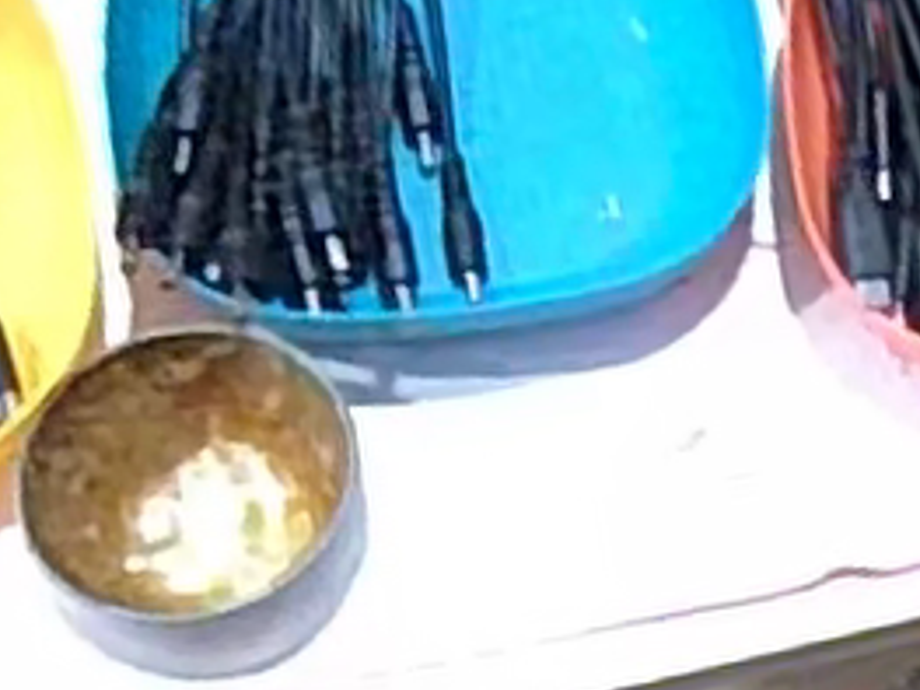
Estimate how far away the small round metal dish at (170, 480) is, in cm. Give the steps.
Edge pixels: (193, 325), (190, 680)
True size: about 7.0 cm
Size in the image = sqrt((193 - 190)^2 + (680 - 325)^2) = 355 px
Focal length: about 2200 px
Distance = focal length * true size / size in the image = 2200 * 7.0 / 355 = 43.4 cm
